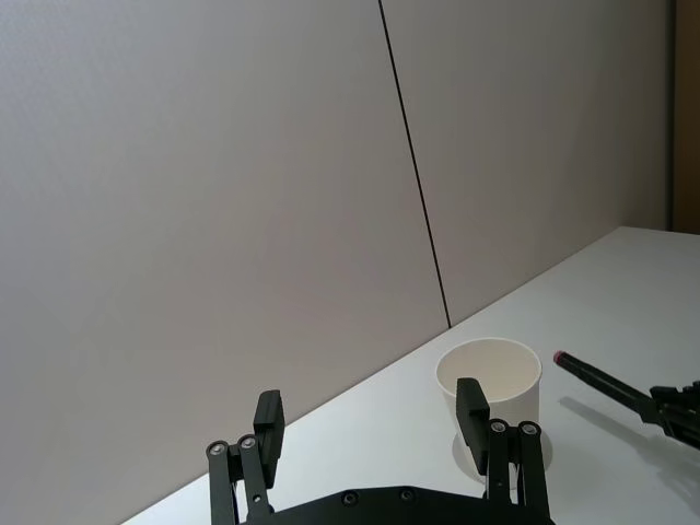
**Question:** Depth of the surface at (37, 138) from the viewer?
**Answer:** 36.3 centimeters

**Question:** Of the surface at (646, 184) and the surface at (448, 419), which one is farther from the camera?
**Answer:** The surface at (646, 184)

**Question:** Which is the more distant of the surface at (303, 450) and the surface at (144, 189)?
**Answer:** The surface at (303, 450)

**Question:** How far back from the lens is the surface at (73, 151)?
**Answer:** 37.7 centimeters

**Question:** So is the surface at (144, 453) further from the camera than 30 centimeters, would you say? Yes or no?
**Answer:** Yes

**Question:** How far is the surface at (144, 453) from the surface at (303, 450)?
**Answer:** 16.9 centimeters

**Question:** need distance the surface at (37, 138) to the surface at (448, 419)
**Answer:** 47.8 centimeters

